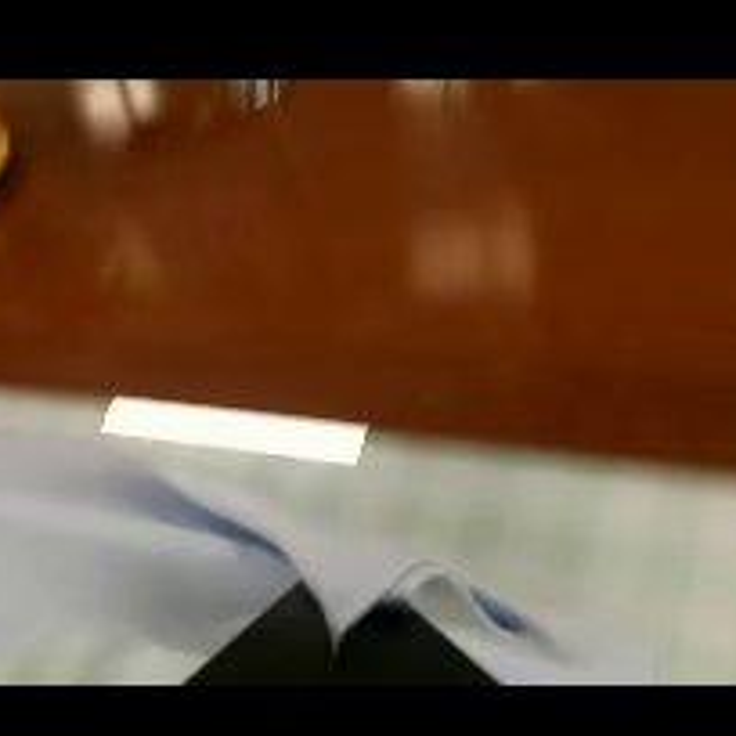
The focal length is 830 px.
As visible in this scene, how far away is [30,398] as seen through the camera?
101.2 cm

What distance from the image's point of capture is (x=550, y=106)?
1096 millimetres

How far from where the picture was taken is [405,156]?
111.9cm

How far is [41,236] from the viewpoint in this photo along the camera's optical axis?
4.040 ft

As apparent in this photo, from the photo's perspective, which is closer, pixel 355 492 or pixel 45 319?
pixel 355 492

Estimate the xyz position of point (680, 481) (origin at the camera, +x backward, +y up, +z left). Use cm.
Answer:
(-71.6, -9.8, -26.6)

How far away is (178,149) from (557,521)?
2.839 ft

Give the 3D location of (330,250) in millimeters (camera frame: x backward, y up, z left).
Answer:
(-1040, 146, 47)

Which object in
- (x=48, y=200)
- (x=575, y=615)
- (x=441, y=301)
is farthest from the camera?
(x=48, y=200)

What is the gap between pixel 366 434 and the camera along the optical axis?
2.747ft

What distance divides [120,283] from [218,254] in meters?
0.142

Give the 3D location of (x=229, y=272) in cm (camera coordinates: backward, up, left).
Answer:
(-106.6, 12.3, 17.9)

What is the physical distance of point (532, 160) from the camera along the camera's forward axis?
1.041 metres

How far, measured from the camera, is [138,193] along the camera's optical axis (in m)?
1.239

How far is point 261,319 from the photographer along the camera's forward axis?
3.255 feet

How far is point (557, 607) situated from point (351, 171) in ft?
2.216

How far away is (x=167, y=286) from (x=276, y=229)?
0.161 m

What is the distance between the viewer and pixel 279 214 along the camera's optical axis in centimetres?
111.5

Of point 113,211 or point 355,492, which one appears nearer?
point 355,492

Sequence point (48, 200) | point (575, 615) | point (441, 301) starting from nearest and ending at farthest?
point (575, 615) < point (441, 301) < point (48, 200)

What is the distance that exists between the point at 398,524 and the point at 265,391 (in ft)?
0.791

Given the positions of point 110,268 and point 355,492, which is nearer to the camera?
point 355,492

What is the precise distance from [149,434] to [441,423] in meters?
0.333
